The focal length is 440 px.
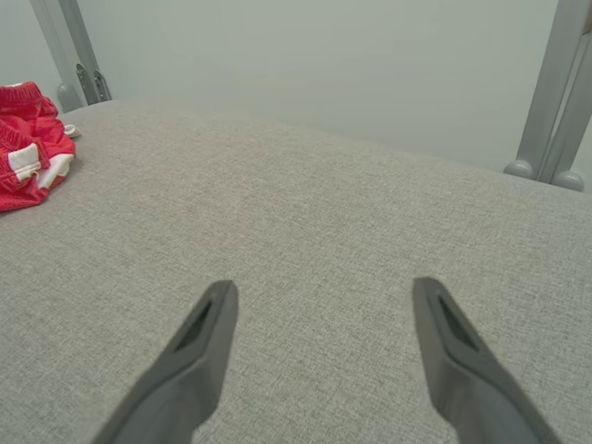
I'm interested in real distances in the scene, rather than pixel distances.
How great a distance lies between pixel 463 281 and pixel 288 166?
0.185 m

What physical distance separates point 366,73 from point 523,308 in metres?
0.549

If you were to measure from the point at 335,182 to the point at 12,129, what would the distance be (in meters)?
0.274

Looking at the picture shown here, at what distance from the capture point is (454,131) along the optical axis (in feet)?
2.202

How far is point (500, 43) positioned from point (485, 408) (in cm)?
61.4

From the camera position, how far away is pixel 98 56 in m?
1.075

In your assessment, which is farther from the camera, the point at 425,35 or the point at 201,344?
the point at 425,35

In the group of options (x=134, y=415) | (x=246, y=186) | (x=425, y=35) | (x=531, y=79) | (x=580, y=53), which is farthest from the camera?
(x=425, y=35)

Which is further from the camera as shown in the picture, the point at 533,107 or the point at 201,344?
the point at 533,107

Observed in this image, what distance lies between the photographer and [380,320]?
23.4 centimetres

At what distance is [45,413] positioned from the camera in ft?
0.686

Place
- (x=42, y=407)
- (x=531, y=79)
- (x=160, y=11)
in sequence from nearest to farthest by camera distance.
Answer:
(x=42, y=407)
(x=531, y=79)
(x=160, y=11)

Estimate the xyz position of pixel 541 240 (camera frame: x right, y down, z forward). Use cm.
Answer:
(16.2, 1.2, 28.4)

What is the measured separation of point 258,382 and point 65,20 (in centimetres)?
107.9

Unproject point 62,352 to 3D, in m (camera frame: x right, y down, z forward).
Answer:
(-0.127, 0.071, 0.236)

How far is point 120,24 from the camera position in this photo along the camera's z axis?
97.7 centimetres

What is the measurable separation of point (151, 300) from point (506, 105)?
0.554 meters

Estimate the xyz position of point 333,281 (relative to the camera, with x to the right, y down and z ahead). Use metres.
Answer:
(0.022, 0.035, 0.260)

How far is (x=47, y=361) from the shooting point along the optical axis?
232 millimetres

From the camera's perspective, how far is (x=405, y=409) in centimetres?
19.2

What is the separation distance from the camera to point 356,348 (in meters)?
0.220

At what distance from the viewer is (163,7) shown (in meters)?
0.879

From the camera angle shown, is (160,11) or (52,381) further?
(160,11)
